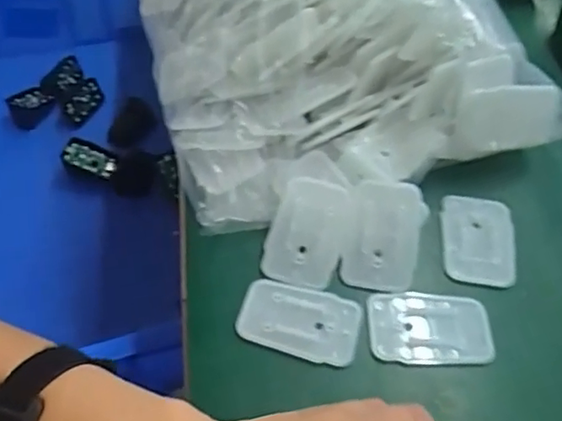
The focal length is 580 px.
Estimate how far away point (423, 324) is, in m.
0.338
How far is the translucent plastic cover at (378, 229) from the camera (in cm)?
36.2
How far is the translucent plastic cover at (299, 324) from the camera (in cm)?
34.4
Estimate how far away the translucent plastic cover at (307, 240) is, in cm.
36.5
